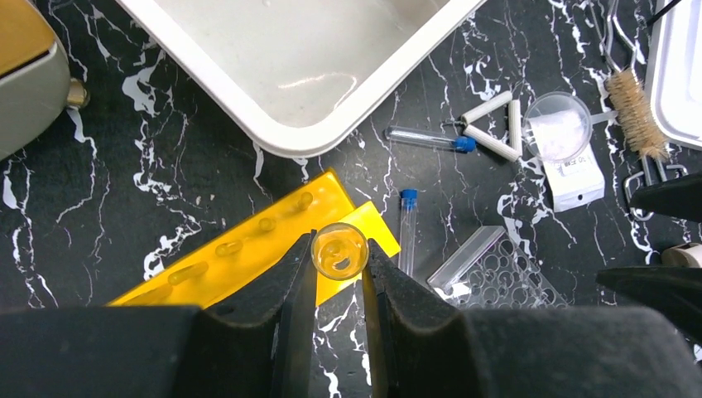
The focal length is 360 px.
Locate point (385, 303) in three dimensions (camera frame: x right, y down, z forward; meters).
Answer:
(0.010, 0.024, 0.085)

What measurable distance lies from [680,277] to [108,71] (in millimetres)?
412

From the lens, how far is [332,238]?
134 millimetres

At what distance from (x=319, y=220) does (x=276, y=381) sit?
0.22 metres

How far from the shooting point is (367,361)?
314mm

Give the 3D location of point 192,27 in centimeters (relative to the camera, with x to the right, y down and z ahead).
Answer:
(-13.3, -15.2, 30.9)

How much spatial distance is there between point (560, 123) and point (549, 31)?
0.10 meters

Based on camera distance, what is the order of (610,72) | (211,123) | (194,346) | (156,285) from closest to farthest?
1. (194,346)
2. (156,285)
3. (211,123)
4. (610,72)

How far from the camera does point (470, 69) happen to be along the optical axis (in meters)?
0.35

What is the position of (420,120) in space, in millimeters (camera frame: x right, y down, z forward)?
(71, -77, 335)

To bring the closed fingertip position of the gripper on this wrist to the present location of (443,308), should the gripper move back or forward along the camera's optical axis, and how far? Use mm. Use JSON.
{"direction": "back", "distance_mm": 71}

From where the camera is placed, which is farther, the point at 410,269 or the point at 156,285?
the point at 410,269

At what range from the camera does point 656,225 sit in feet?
1.19

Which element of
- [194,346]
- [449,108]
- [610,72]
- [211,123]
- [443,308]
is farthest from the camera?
[610,72]

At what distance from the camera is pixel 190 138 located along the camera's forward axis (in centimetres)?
30.6

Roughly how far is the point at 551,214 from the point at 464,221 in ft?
0.30

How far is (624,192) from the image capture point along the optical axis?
36.1 cm

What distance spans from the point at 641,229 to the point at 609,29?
20.8 cm

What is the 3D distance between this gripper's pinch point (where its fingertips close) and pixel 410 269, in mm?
185

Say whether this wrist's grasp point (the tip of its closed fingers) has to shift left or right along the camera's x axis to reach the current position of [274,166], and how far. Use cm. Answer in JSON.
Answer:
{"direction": "left", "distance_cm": 5.9}

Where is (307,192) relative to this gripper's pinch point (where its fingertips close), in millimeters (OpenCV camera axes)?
(-28, -26, 143)

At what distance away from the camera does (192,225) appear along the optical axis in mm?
302

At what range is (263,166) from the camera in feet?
1.03

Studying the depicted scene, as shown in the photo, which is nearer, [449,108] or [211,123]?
[211,123]

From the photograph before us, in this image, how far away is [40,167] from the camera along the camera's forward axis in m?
0.29

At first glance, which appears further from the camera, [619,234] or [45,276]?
[619,234]

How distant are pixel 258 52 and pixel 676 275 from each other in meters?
0.33
